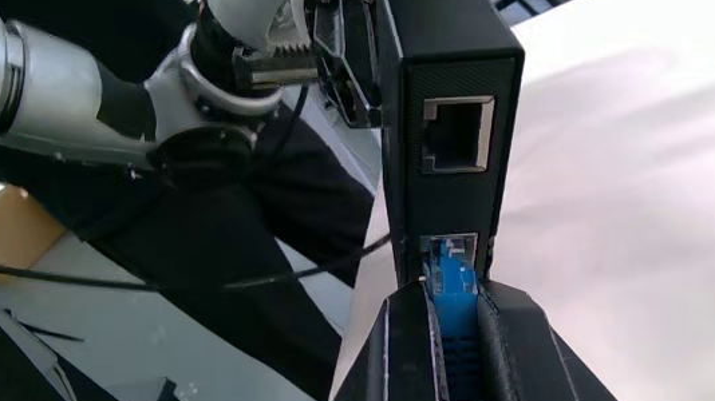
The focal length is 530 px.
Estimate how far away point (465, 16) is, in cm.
8.6
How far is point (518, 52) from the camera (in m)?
0.079
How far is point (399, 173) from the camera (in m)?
0.092
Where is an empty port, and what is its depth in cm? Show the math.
Pixel: (455, 134)
Edges: (423, 135), (490, 135)
Apparent span = 490 − 423 = 67 px
Actual span ≈ 1.1 cm
Depth = focal length × actual span ÷ apparent span = 530 × 1.1 ÷ 67 = 8.7 cm
